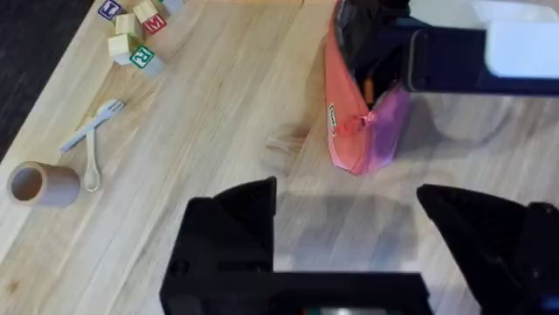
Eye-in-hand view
Of the spot at column 156, row 91 and the spot at column 487, row 126, is the latter farther from the camera? Reply YES or NO.
Answer: NO.
farther from camera: the orange pen near column 369, row 87 or the spot at column 427, row 124?
Answer: spot at column 427, row 124
Estimate depth: the bag near column 355, row 131. [centimeters] Number only.
Answer: 33.9
Report the point-to-point distance between the bag near column 355, row 131 and the orange pen near column 369, row 87. [centimeters] Number only.
Answer: 5.4
Out of the spot at column 348, row 261 and the spot at column 52, row 48, which is closer in?
Answer: spot at column 348, row 261
The spot at column 245, row 15 — depth, in centimeters? Number only.
Answer: 47.0
Estimate the distance from the camera to the spot at column 277, row 233. [centimeters] Number only.
Answer: 41.5
